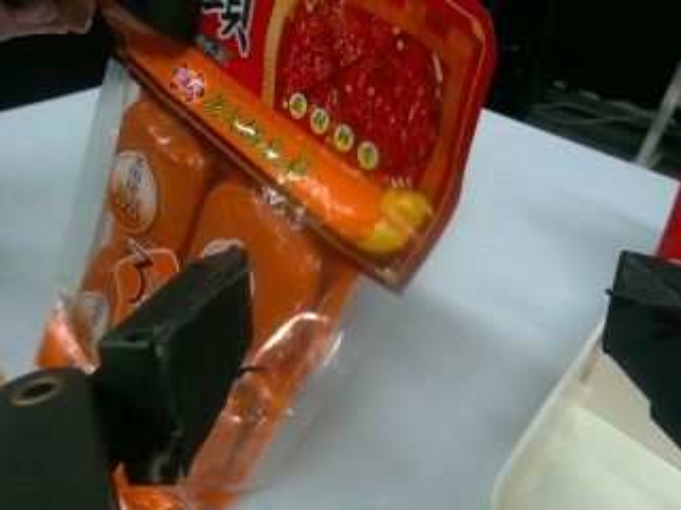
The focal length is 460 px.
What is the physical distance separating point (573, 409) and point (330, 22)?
0.720 ft

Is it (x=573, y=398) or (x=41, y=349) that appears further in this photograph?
(x=41, y=349)

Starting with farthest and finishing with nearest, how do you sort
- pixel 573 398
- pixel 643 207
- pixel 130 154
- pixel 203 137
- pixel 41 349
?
pixel 643 207 > pixel 41 349 > pixel 573 398 > pixel 130 154 > pixel 203 137

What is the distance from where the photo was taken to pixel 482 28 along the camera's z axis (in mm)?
125

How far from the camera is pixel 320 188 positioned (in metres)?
0.16

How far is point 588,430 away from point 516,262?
5.30 inches

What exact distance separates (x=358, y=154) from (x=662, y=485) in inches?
8.37

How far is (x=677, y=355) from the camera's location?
0.07 m

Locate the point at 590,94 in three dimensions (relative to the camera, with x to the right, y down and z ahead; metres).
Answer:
(1.161, -0.748, 2.043)

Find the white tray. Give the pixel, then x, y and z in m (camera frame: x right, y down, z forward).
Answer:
[569, 457], at (0.113, 0.101, 0.219)

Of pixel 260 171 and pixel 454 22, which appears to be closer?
pixel 454 22

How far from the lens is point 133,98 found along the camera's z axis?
0.21 m

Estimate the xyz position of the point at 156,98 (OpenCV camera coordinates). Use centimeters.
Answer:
(-7.6, -6.5, 19.9)

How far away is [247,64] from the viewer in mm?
177

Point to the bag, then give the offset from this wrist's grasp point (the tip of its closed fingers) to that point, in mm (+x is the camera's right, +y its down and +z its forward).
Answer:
[284, 160], offset (-39, -41, 58)

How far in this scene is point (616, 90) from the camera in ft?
6.38

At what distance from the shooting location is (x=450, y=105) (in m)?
0.14

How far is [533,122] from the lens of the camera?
185.6cm

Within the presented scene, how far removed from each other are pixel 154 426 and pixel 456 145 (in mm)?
114
